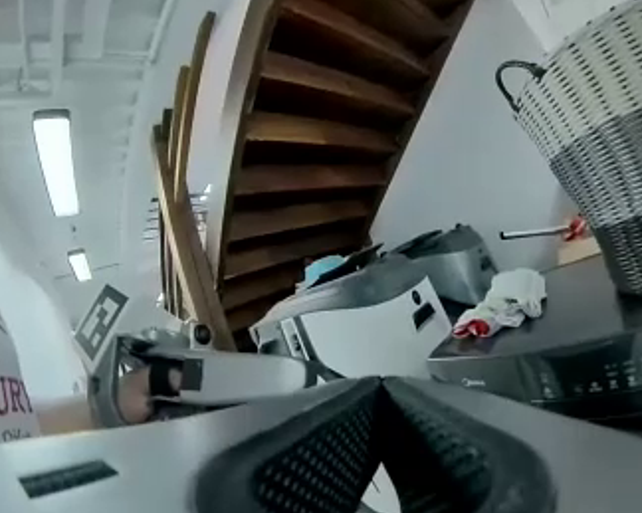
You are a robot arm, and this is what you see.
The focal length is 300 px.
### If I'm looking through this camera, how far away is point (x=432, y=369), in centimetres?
55.3 centimetres

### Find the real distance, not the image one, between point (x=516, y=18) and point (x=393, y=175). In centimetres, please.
128.9 centimetres

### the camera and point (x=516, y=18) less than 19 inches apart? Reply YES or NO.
NO

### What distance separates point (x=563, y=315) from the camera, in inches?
16.5 inches

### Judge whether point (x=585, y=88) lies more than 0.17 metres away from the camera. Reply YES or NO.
YES

